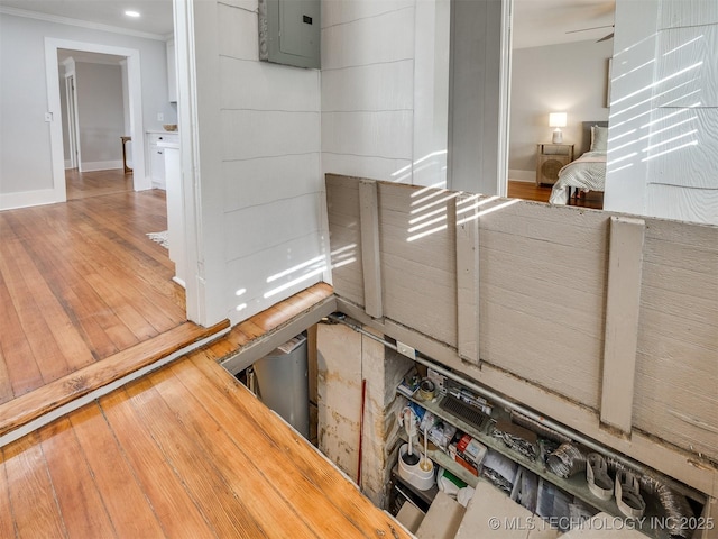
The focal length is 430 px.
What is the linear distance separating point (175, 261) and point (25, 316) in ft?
2.54

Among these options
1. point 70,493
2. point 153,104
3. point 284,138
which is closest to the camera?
point 70,493

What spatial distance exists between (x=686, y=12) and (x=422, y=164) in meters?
1.08

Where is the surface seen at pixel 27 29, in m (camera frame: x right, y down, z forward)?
(-3.61, -2.61, 4.66)

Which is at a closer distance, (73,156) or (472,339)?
(472,339)

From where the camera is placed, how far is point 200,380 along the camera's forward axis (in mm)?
1773

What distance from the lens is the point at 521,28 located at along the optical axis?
588 cm

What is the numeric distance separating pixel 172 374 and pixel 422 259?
3.96 feet

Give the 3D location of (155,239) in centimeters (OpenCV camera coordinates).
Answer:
(-167, -24, 352)

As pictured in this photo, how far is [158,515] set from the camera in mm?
1190

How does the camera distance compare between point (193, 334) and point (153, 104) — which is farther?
point (153, 104)

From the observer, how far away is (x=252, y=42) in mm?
2008

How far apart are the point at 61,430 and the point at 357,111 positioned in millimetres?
1905

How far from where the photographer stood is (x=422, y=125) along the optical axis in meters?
2.04

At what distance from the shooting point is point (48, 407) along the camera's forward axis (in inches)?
58.2

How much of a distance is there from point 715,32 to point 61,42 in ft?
20.0

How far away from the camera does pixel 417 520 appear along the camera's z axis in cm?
270

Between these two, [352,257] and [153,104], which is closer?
[352,257]

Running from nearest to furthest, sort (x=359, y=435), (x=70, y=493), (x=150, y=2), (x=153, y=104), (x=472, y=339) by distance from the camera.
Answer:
(x=70, y=493), (x=472, y=339), (x=359, y=435), (x=150, y=2), (x=153, y=104)

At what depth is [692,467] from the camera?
142 cm

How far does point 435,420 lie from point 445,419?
264 millimetres

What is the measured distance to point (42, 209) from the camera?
15.3 feet

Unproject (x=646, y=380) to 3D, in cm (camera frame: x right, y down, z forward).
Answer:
(96, 37, 143)
